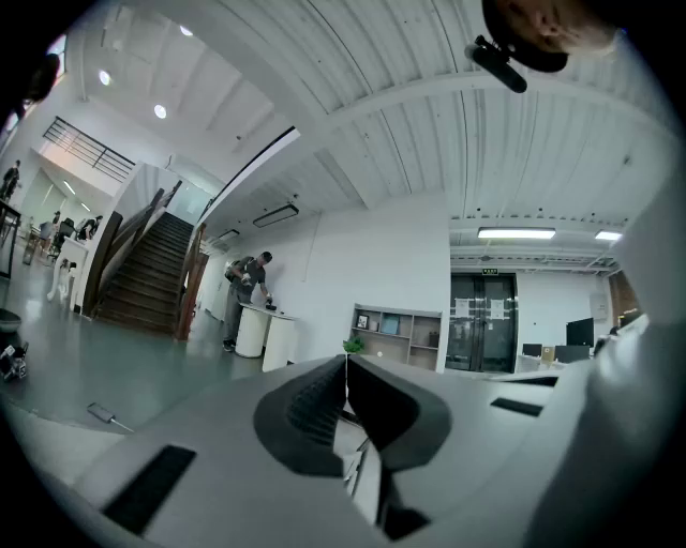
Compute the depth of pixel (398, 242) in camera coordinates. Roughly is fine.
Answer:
179 centimeters or so.
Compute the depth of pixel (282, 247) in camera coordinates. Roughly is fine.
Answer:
304 centimeters or so.
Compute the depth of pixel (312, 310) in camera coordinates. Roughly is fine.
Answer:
213 centimeters or so.
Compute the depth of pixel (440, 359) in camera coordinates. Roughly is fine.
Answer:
114 centimeters or so.
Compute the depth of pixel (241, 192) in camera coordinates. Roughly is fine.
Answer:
215 centimeters or so.
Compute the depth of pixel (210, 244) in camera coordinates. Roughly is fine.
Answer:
485 centimeters or so.
